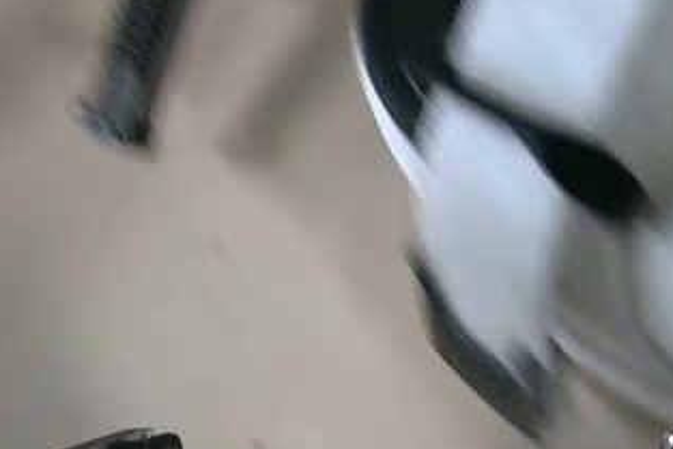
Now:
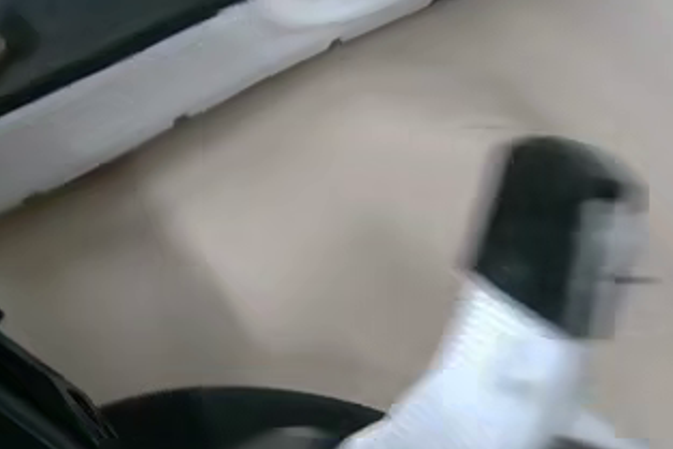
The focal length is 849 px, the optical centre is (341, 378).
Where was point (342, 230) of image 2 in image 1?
out of view
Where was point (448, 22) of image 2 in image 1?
out of view
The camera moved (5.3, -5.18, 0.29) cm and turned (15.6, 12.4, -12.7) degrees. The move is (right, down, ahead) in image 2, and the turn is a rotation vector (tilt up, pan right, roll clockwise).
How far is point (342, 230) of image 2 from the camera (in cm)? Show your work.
In image 1: out of view, so can't triangulate
Depth ≈ 20.1 cm
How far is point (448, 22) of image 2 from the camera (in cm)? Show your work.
In image 1: out of view, so can't triangulate
Depth ≈ 23.3 cm
